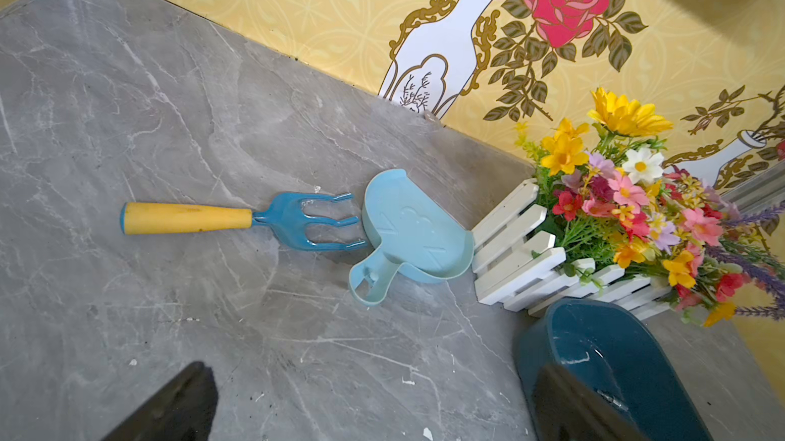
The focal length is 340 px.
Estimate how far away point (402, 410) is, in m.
0.290
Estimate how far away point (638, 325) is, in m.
0.374
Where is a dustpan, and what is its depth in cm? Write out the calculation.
Location: (422, 244)
Edges: (380, 173), (418, 281)
Size in pixels = sqrt((418 - 380)**2 + (281 - 173)**2) = 114 px
Actual size ~ 13.4 cm
Depth = focal length * actual size / size in pixels = 340 * 13.4 / 114 = 40.0 cm
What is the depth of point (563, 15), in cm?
48.4
